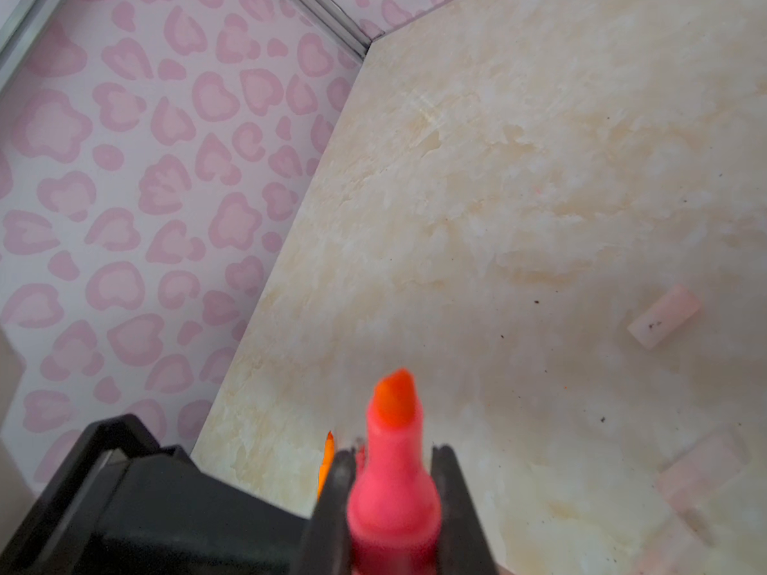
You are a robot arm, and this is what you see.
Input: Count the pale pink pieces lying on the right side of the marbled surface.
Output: Three pieces.
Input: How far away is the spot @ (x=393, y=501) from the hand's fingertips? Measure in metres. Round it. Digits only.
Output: 0.03
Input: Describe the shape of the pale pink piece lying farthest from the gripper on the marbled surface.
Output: It is a small rectangular block shape.
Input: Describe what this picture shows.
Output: A bright pink, orange-tipped object is at the gripper in front of a beige marbled surface with a few pale pink pieces on it, beside a wall patterned with pink hearts.
